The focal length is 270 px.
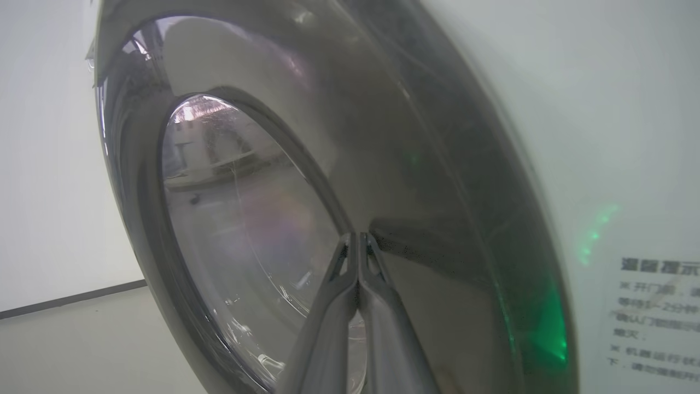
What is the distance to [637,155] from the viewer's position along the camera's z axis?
0.261ft

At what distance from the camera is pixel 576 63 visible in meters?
0.074

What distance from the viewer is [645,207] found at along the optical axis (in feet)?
0.269

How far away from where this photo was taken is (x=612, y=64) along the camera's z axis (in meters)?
0.074

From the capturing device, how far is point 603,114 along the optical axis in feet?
0.241

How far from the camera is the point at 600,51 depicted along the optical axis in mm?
72

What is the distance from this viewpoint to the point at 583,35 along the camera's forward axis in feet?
0.234

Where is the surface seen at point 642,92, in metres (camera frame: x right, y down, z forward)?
(0.088, -0.038, 0.074)

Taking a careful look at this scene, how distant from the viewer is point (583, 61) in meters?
0.074

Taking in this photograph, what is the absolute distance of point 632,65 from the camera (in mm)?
74
